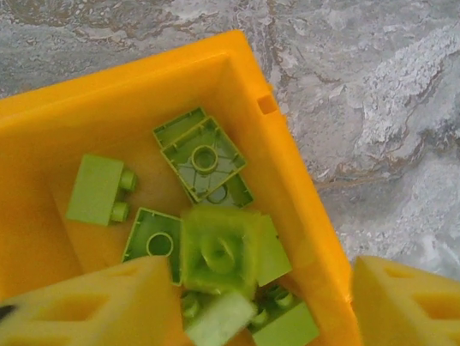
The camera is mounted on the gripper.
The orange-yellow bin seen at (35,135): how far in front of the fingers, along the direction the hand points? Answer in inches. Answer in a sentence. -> To be level with the orange-yellow bin seen at (35,135), the gripper must still advance 1.7 in.
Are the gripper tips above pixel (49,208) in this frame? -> No.
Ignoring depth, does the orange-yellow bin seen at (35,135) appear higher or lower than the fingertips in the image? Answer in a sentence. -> In the image, the orange-yellow bin seen at (35,135) appears higher than the fingertips.
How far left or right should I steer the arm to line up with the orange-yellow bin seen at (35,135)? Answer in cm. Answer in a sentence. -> The left/right displacement of the orange-yellow bin seen at (35,135) relative to the tool tip is 8.4 cm to the left.
